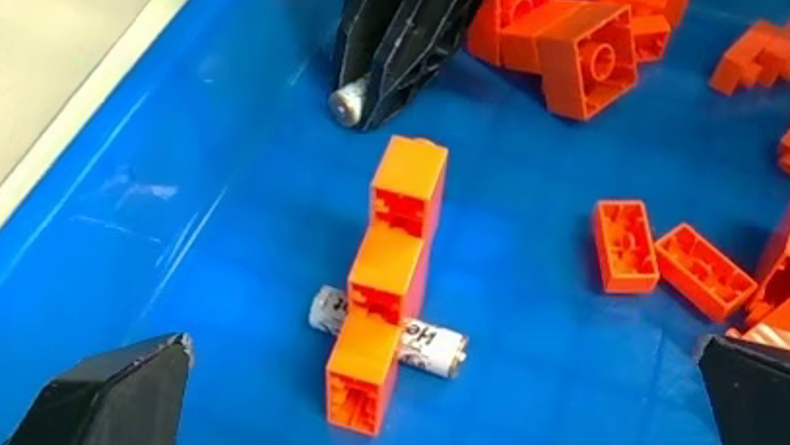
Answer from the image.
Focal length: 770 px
How much jaw opening does the glossy orange plastic brick located at (705, 276) require, in millimeters?
Answer: 18 mm.
At what distance from the camera does the battery appear, in millimeters?
Answer: 214 mm.
What length does the glossy orange plastic brick located at (705, 276) have, in millimeters?
Answer: 31 mm.
